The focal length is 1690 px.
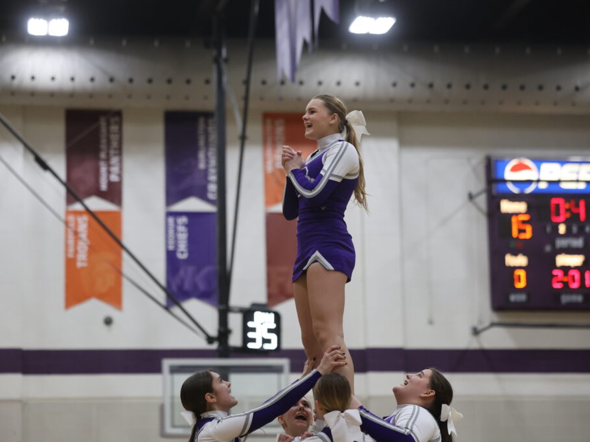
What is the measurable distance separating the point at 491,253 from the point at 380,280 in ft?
4.95

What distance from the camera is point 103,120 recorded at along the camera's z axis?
2220 cm

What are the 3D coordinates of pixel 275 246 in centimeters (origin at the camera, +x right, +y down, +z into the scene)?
(-25, 34, 2208)

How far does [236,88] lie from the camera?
2196 cm

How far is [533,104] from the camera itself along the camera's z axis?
22935 mm

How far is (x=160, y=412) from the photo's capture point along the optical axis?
69.6ft

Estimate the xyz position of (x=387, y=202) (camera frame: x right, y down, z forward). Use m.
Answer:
(1.24, -0.25, 22.61)

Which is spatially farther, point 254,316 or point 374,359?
point 374,359

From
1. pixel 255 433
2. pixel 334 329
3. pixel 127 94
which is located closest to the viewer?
pixel 334 329

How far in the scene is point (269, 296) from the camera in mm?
21920

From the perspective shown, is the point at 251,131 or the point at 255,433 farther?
the point at 251,131

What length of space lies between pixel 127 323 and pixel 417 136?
16.3ft

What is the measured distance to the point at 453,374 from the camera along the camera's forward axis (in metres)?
22.3

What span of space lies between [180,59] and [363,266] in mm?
3643

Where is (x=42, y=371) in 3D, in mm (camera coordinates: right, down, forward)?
(-3155, 1885, 21052)

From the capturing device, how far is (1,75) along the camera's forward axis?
20.9 meters

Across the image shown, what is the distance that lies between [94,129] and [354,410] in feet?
51.4

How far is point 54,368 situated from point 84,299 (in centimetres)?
95

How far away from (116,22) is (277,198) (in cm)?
332

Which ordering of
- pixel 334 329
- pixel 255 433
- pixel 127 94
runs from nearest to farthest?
pixel 334 329 → pixel 255 433 → pixel 127 94

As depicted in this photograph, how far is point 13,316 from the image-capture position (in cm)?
2099

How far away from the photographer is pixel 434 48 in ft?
74.0
